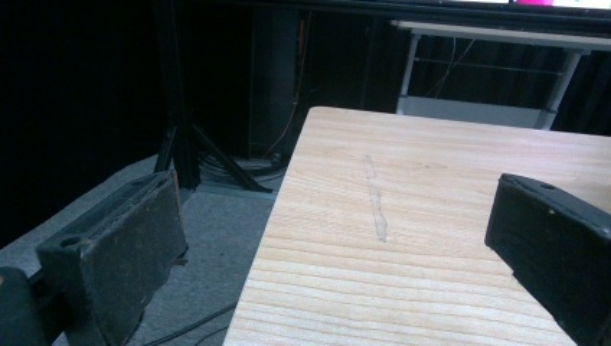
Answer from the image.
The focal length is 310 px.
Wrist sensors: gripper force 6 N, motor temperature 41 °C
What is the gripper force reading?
6 N
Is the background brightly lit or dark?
The background is mostly dark, especially on the left side.
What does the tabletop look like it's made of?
It looks like pale wood or a wood-grain laminate.
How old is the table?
I can't tell the table's age from a photo.
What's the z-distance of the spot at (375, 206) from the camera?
~26.1 centimeters.
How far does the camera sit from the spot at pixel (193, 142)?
~108.8 centimeters.
